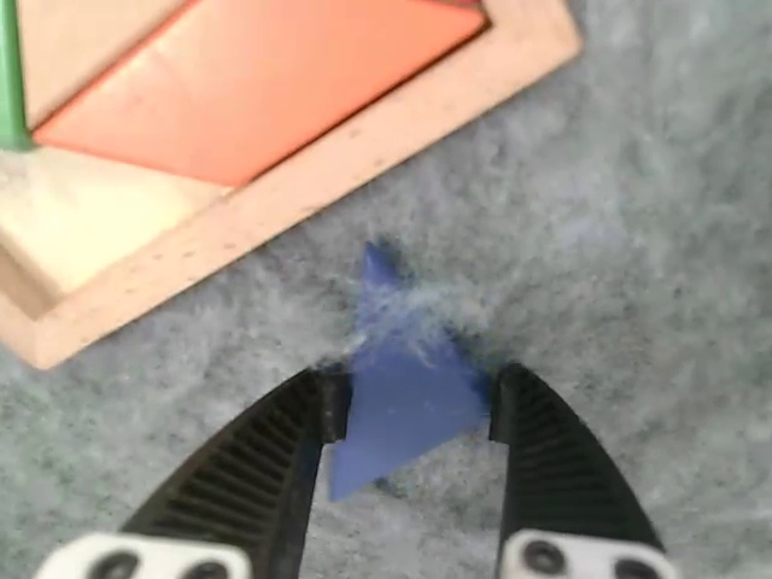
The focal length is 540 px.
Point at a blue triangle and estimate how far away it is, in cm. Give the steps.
Position in the image: (404, 421)
Edge pixels: (349, 368), (488, 390)
Apparent size = sqrt((488 - 349)**2 + (390 - 368)**2) = 141 px
Real size ~ 3.2 cm
Distance from the camera = focal length * real size / apparent size = 540 * 3.2 / 141 = 12.3 cm
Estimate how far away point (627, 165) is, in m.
0.098
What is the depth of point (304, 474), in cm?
9.8
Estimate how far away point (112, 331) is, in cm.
11.0
